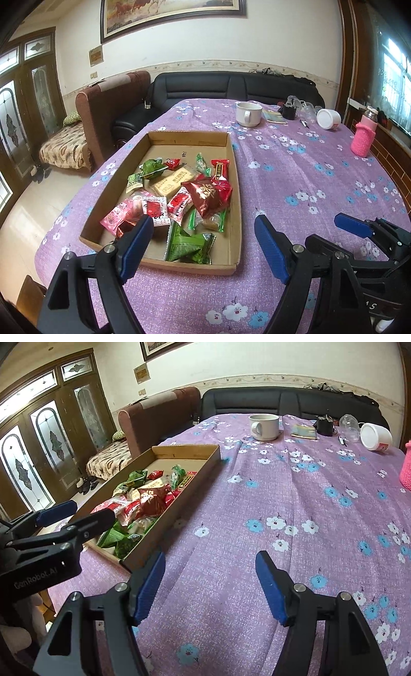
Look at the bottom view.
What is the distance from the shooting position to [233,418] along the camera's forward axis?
0.628m

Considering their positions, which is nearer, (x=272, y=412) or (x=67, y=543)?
(x=67, y=543)

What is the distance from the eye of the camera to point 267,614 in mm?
131

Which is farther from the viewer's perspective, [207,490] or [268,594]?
[207,490]

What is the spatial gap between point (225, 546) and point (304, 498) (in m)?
0.145

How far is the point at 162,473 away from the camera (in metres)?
0.346

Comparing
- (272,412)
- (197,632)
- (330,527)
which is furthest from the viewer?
(272,412)

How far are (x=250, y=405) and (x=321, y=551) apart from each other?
4.948 ft

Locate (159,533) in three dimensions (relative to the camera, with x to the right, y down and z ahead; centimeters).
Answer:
(-5.9, 3.1, 21.3)

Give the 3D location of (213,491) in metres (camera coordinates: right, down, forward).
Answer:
(0.013, -0.030, 0.287)

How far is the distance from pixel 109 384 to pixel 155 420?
85.04 inches

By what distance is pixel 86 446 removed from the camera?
2356 mm

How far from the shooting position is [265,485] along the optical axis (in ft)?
0.901

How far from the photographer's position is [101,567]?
20.6 cm

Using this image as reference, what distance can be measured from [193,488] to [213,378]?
1.836 meters

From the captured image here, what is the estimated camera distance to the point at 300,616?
0.170 feet

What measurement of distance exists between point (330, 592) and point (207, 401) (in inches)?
70.11

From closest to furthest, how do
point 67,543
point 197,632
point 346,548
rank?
point 67,543 < point 197,632 < point 346,548

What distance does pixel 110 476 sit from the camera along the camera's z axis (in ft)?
6.175

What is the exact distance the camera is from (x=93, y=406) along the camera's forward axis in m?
2.168

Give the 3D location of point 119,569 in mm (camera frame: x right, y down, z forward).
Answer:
(-116, 82, 198)

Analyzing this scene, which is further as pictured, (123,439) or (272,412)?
(123,439)

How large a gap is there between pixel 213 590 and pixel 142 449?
56.40 inches
